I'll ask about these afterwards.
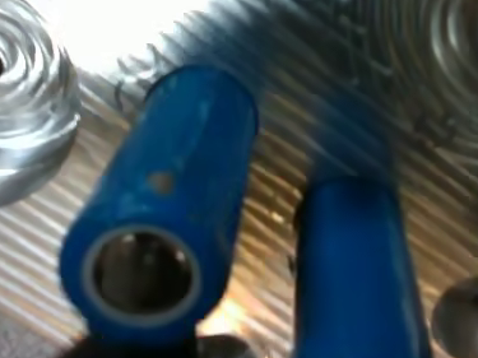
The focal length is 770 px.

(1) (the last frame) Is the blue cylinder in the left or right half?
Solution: left
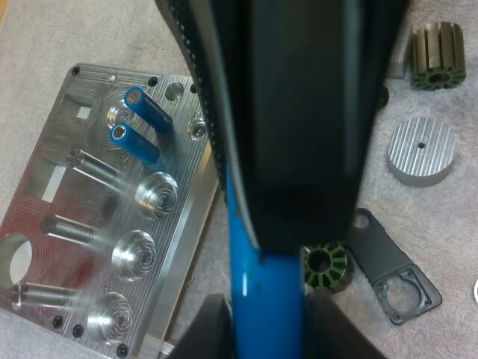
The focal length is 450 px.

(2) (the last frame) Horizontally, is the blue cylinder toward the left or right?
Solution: left
